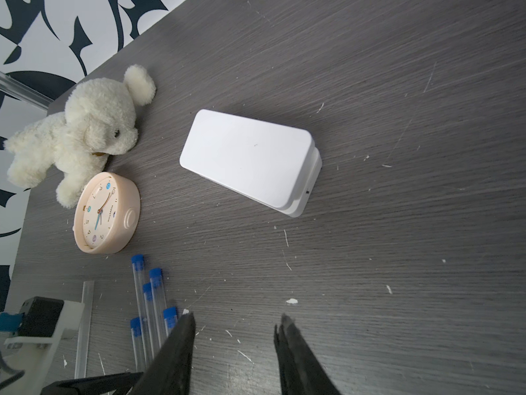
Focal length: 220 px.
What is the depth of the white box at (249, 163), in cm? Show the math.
True size ≈ 6.6 cm
Edge pixels: (237, 191), (267, 122)
Apparent size = √((267 − 237)² + (191 − 122)²) = 75 px
Depth = focal length × true size ÷ apparent size = 220 × 6.6 ÷ 75 = 19.4 cm
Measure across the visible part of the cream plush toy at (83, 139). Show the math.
True size ≈ 27.3 cm
Edge pixels: (22, 187), (154, 85)
Apparent size = √((154 − 22)² + (187 − 85)²) = 167 px
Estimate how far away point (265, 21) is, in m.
0.307
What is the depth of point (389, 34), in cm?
21.8
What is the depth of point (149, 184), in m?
0.357
